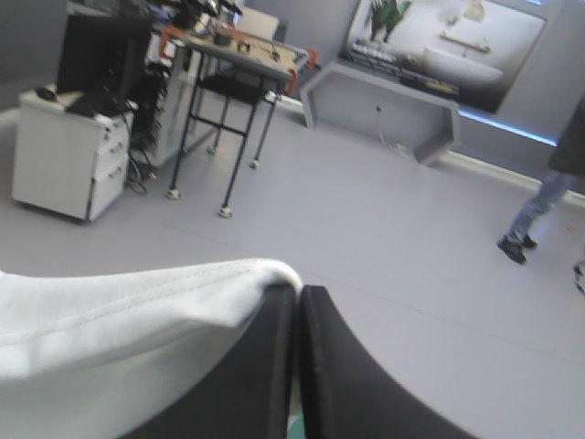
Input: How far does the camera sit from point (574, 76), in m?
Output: Roughly 4.72 metres
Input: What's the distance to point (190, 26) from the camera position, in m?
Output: Roughly 2.54 metres
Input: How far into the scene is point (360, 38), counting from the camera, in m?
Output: Roughly 4.93 metres
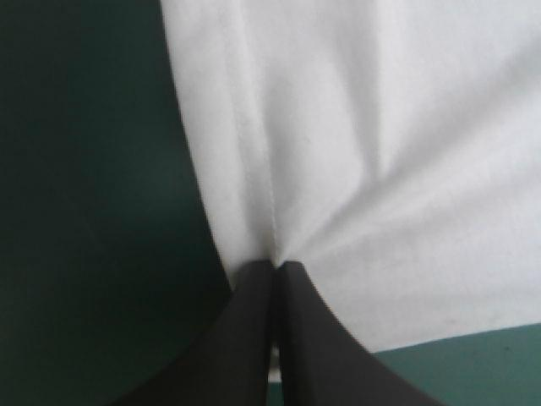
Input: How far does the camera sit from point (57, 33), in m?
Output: Roughly 0.09 metres
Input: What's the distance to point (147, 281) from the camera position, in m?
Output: Roughly 0.11 metres
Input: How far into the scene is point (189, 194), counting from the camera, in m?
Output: Roughly 0.10 metres
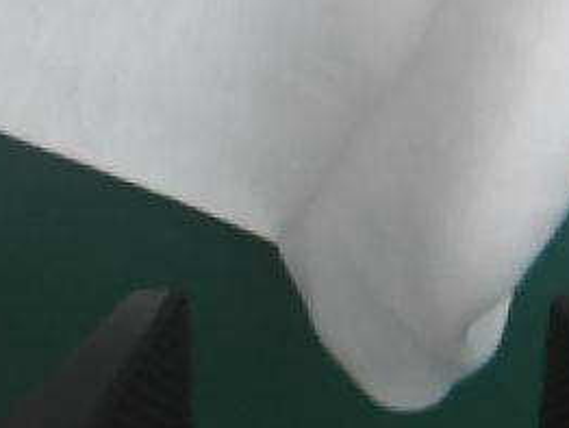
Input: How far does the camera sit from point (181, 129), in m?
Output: Roughly 0.17 metres
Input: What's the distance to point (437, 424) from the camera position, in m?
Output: Roughly 0.19 metres
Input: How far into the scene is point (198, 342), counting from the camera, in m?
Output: Roughly 0.19 metres
